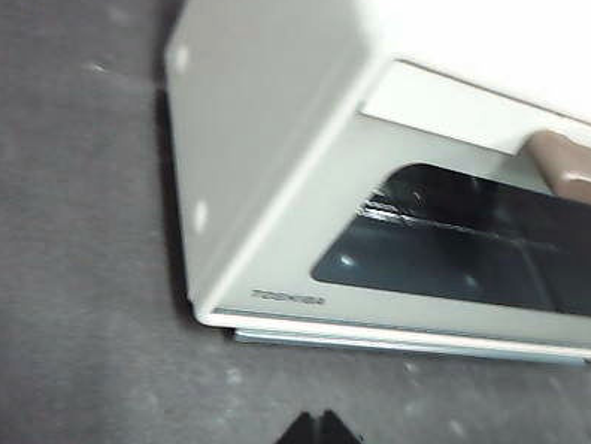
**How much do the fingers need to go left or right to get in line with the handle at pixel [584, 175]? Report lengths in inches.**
right: 3.9

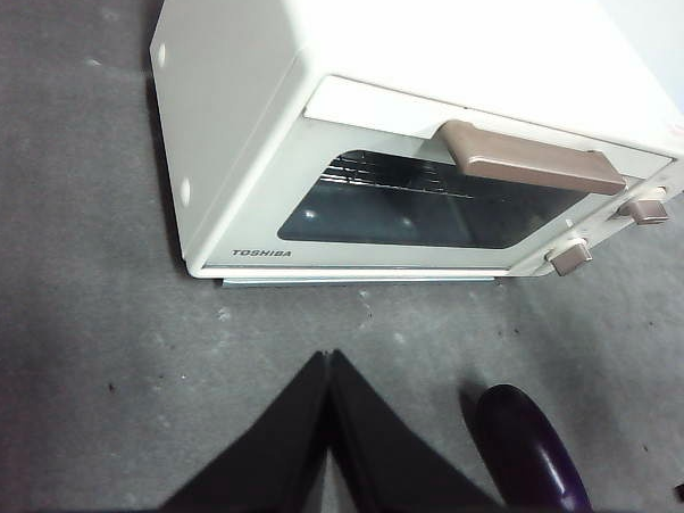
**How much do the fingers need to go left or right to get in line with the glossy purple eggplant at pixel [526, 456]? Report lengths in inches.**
right: 5.3

